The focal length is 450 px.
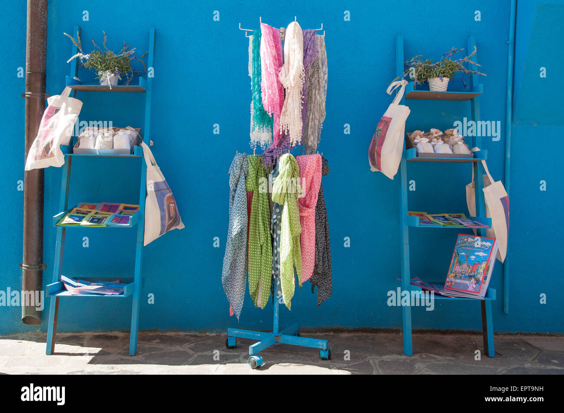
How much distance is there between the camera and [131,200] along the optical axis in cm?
330

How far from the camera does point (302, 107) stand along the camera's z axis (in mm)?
2771

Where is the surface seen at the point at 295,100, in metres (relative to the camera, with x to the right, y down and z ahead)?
(0.08, -0.64, 2.70)

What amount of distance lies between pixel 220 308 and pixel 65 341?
1103 millimetres

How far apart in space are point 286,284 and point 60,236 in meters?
1.56

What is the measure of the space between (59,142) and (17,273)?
3.69ft

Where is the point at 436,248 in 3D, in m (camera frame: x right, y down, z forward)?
(1.18, 0.32, 3.42)

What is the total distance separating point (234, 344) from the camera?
9.97ft

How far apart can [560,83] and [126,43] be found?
3195 millimetres

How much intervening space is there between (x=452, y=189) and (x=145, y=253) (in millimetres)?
2357

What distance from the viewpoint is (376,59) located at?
3338mm

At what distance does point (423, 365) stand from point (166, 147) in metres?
2.31

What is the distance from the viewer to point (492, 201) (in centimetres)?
306

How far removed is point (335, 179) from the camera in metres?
3.36

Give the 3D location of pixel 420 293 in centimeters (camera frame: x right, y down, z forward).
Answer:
(91, 57, 292)

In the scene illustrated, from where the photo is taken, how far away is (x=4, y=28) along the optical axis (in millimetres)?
3233

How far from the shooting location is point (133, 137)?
3.02 metres

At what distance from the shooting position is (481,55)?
3.37m
